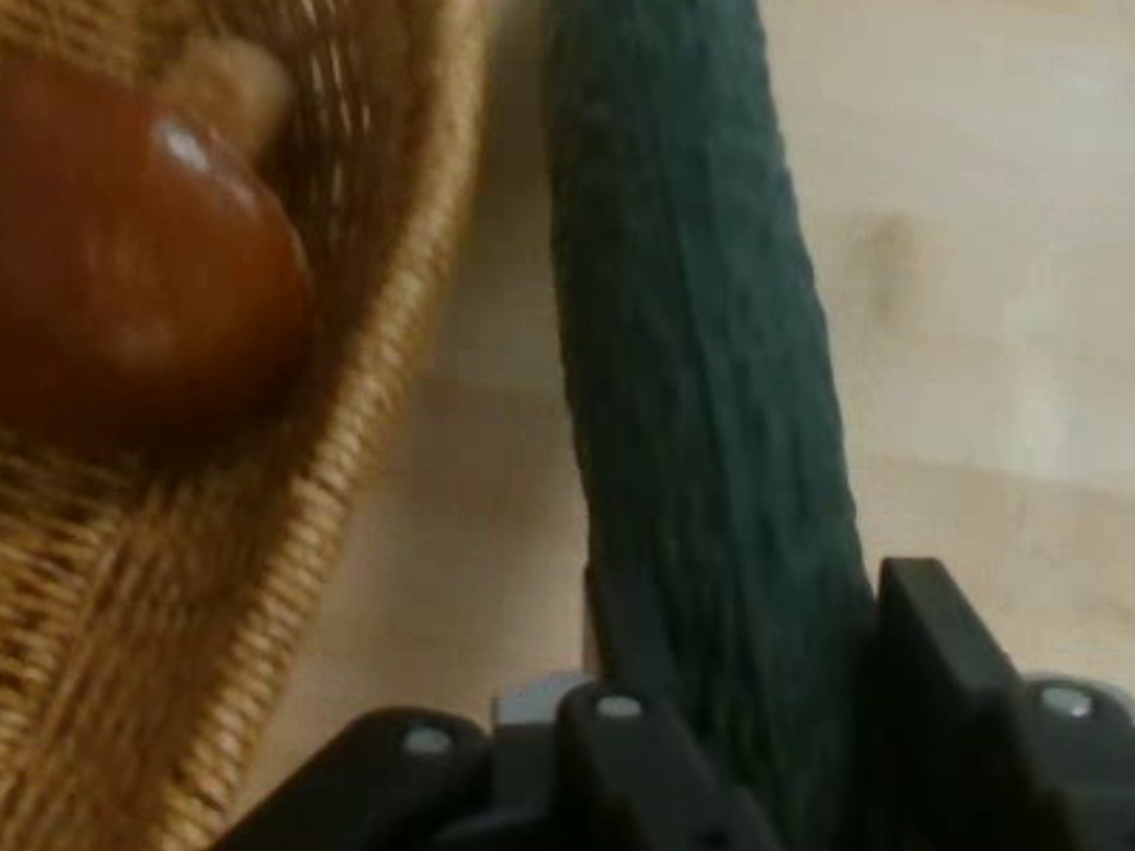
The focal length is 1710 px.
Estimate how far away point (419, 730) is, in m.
0.136
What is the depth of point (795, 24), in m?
0.337
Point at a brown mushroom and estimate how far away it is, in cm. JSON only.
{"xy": [89, 263], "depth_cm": 25.9}
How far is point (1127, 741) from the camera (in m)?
0.133
